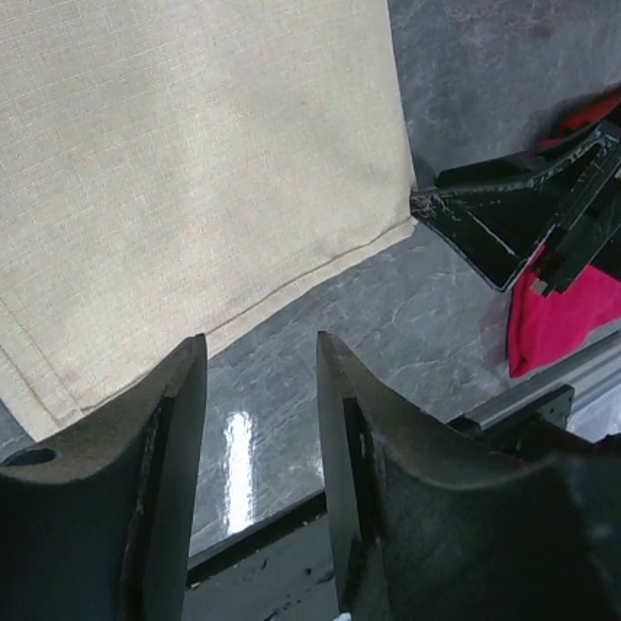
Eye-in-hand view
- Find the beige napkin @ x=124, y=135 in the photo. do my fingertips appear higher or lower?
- Lower.
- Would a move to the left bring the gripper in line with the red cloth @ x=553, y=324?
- No.
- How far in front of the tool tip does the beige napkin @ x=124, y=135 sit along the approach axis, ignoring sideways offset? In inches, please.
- 4.8 inches.
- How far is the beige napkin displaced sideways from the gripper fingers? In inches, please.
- Left 2.3 inches.
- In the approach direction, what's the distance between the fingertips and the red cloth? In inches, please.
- 8.1 inches.
